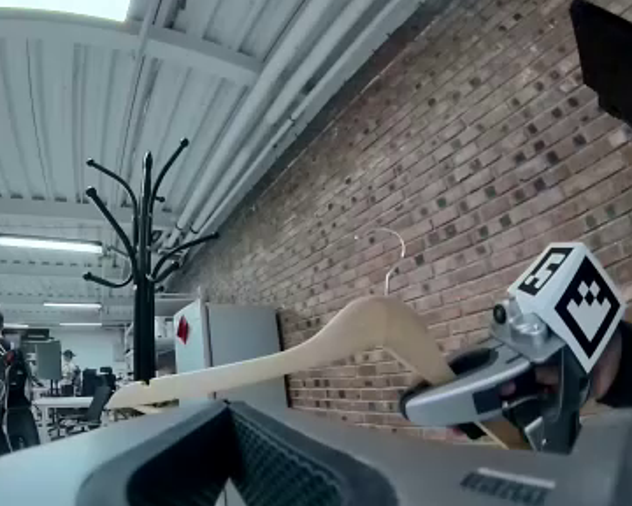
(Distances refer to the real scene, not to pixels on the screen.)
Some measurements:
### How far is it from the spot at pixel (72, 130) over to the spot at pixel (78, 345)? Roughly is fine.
That's roughly 4.0 m.

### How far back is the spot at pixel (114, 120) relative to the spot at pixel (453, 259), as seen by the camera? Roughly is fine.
Around 0.4 m, I think.

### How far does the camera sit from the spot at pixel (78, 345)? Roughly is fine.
Close to 3.2 m.

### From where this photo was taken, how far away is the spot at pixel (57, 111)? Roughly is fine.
The camera is 1.2 m from the spot at pixel (57, 111).

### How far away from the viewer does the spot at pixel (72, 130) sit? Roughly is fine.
That's 1.4 m.

